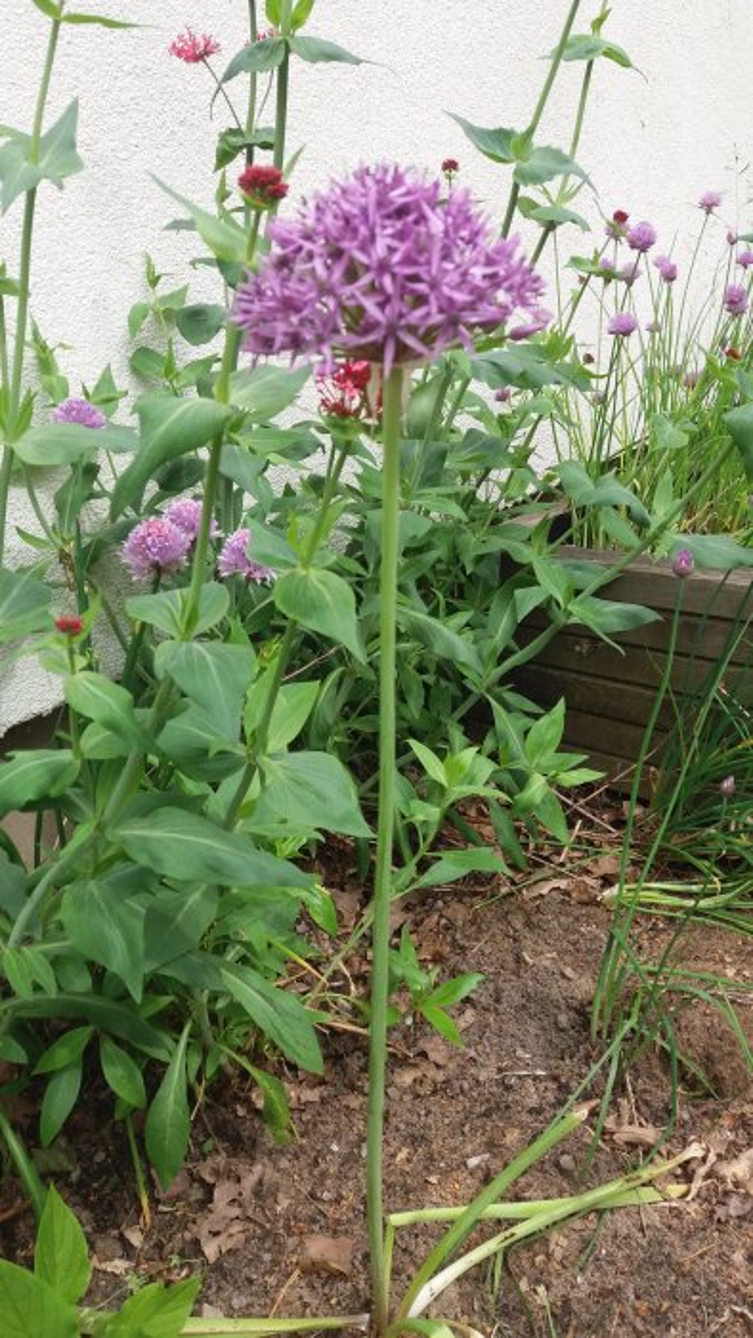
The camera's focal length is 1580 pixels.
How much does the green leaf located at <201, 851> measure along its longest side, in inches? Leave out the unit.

3.4

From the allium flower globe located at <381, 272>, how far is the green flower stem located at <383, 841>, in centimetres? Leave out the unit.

23.2

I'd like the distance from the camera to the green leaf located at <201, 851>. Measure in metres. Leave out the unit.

0.670

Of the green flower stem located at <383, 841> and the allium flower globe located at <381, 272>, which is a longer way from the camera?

green flower stem

